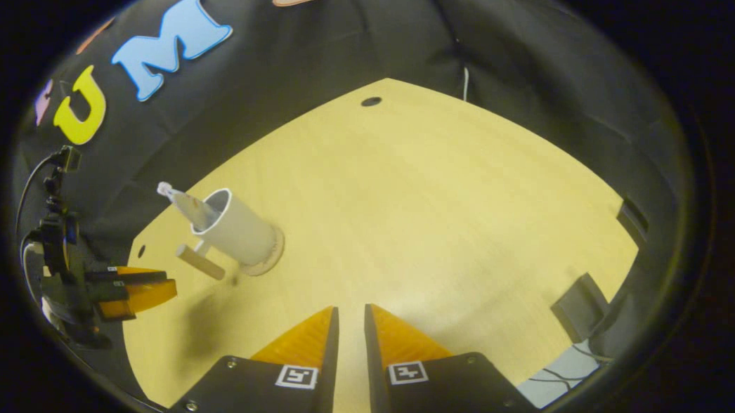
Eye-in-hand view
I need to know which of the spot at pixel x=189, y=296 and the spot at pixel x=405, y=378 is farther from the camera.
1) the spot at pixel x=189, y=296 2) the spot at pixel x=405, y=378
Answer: 1
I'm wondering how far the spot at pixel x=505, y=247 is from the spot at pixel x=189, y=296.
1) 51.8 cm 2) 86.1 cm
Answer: 1
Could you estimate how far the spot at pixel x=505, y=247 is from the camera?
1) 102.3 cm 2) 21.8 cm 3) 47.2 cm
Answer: 2
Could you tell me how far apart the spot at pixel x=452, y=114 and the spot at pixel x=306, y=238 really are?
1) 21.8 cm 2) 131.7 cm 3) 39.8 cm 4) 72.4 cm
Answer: 3
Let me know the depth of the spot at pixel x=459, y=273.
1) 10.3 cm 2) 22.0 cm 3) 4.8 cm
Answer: 2
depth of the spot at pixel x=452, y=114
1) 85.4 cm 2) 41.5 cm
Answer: 2
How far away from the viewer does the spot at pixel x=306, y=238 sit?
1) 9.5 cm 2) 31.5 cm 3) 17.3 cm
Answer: 2
